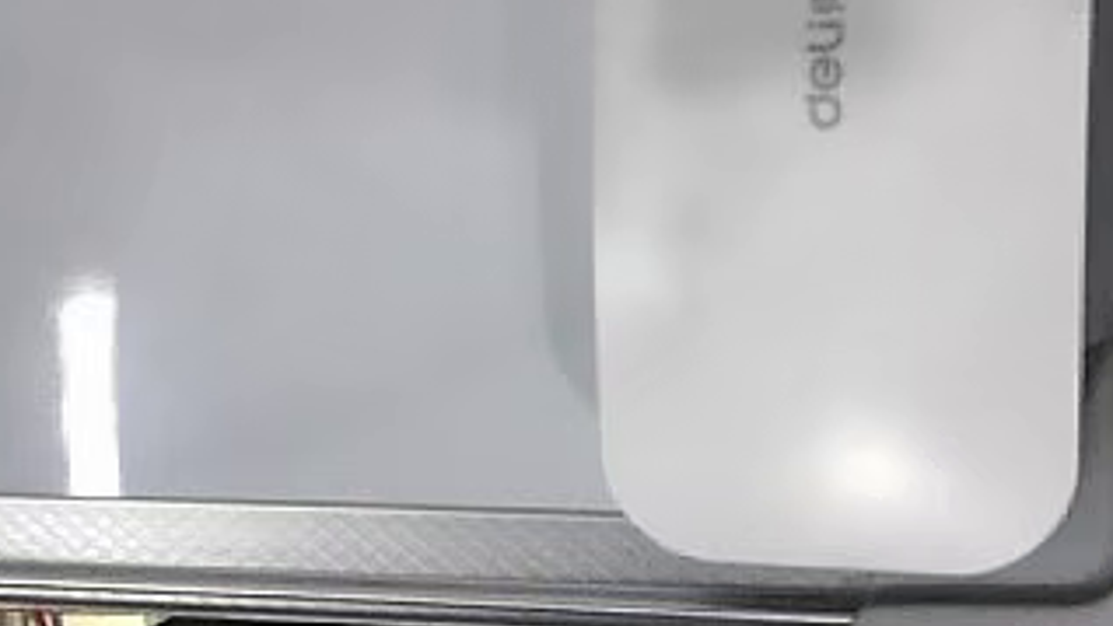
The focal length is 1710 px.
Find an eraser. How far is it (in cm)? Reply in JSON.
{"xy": [855, 99], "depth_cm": 21.5}
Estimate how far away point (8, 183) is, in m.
0.287
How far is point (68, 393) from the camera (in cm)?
28.8
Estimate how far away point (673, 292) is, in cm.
22.5
